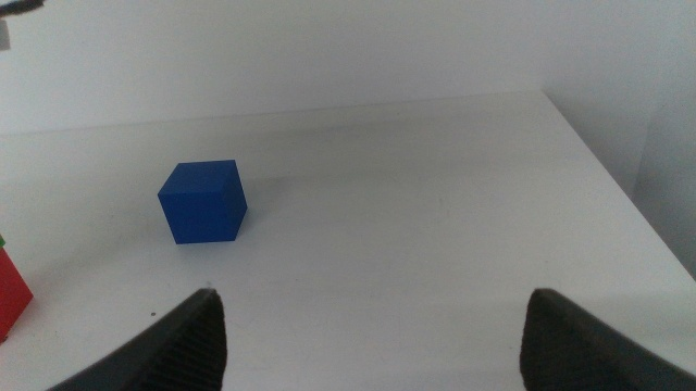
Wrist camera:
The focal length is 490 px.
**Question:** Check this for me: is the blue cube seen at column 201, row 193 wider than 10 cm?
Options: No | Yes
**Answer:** No

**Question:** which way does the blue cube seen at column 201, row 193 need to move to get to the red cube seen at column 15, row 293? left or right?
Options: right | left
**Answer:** left

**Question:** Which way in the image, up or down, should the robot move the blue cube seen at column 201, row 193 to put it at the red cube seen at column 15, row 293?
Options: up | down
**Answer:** down

